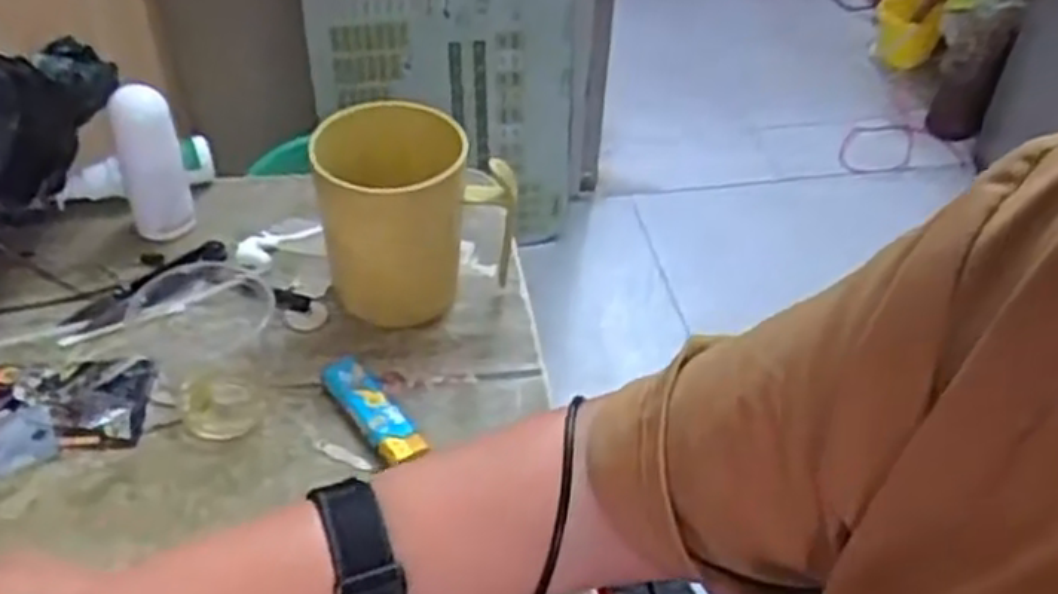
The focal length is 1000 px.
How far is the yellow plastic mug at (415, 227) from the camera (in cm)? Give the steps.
Edge pixels: (412, 101), (412, 326)
Actual span ≈ 13.0 cm
Span in pixels = 326 − 101 = 225 px
Distance from the camera = focal length × actual span ÷ span in pixels = 1000 × 13.0 ÷ 225 = 57.8 cm
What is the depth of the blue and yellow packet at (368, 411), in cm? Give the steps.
Edge pixels: (333, 361), (411, 459)
Actual span ≈ 6.7 cm
Span in pixels = √((411 − 333)² + (459 − 361)²) = 125 px
Distance from the camera = focal length × actual span ÷ span in pixels = 1000 × 6.7 ÷ 125 = 53.6 cm
